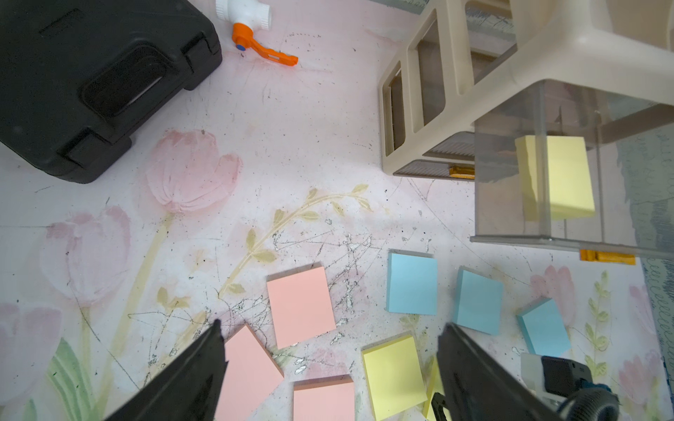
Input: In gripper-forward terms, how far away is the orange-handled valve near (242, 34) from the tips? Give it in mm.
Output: Roughly 333 mm.
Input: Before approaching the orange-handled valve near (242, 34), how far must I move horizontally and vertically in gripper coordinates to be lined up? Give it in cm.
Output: Go 12.5 cm to the left and 13.8 cm up.
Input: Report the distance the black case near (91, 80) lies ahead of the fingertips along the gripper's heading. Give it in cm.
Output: About 21.0 cm.
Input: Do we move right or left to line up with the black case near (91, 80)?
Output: Left for the black case near (91, 80).
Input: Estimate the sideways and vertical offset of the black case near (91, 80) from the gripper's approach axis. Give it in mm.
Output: The sideways and vertical offset from the gripper's axis to the black case near (91, 80) is 250 mm to the left and 85 mm up.
